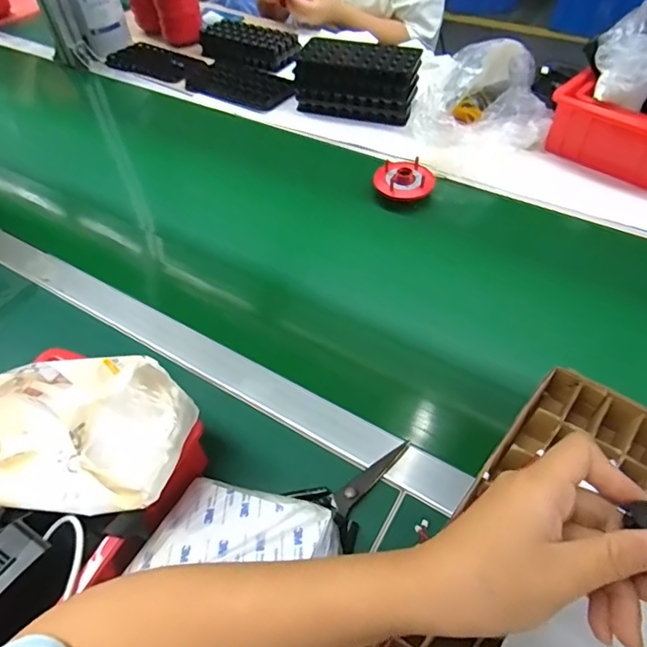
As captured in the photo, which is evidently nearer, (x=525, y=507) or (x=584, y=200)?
(x=525, y=507)

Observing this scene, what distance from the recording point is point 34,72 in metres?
1.62

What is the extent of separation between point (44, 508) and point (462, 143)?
663 millimetres

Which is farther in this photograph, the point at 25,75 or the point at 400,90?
the point at 25,75

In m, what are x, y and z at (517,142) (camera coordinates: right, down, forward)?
(0.291, -0.271, 0.725)

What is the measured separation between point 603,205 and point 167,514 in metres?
0.66

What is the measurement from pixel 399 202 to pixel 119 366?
18.80 inches

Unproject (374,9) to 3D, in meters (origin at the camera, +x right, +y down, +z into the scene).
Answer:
(0.121, -0.751, 1.157)

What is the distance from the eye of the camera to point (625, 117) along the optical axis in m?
0.66

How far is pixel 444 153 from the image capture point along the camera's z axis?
2.311 ft

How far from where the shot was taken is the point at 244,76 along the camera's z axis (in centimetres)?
90.7

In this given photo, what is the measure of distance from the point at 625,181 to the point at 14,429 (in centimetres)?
79.4

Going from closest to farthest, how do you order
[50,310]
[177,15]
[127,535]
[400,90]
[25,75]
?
[127,535]
[50,310]
[400,90]
[177,15]
[25,75]

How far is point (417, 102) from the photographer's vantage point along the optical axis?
0.78m

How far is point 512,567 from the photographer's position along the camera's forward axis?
0.21 metres

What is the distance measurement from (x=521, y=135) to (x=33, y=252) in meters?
0.72

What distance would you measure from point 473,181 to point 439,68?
1.223 feet

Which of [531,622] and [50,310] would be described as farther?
[50,310]

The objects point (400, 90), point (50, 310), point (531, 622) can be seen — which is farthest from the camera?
point (400, 90)

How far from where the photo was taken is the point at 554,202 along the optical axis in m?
0.67

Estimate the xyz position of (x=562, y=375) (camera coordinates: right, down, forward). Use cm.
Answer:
(21.2, 4.6, 43.0)

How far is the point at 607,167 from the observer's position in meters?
0.69

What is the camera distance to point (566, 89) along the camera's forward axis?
0.71 metres
